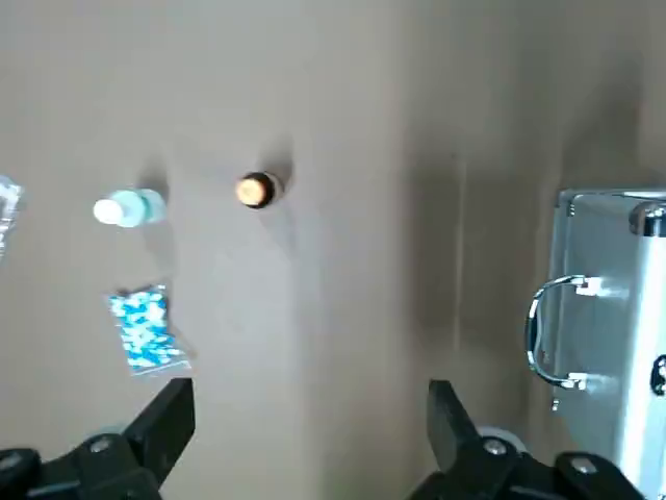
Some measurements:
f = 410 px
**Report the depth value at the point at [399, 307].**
about 58.0 cm

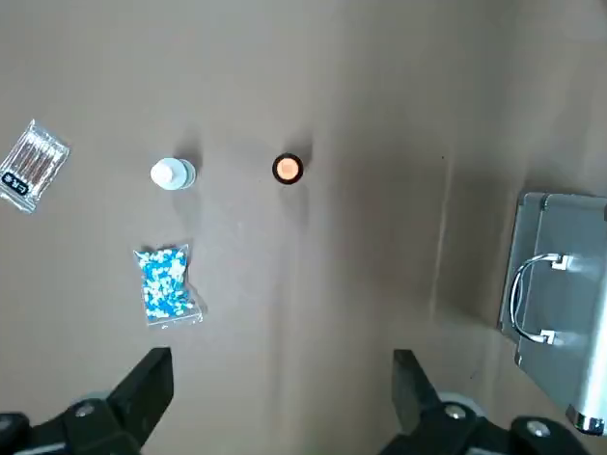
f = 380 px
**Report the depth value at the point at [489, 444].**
about 9.1 cm

